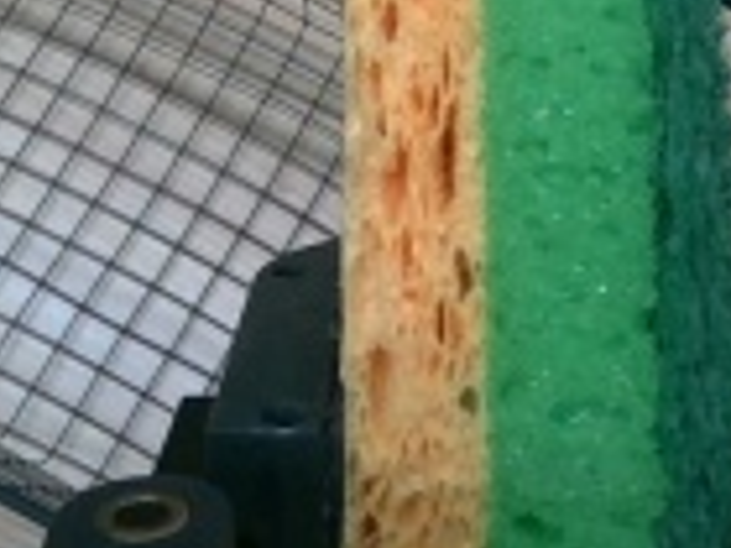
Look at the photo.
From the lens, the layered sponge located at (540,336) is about 7.2 centimetres away.
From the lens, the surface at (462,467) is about 7.1 centimetres away.
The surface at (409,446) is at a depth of 7.2 centimetres.
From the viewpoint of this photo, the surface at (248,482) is 7.6 centimetres away.
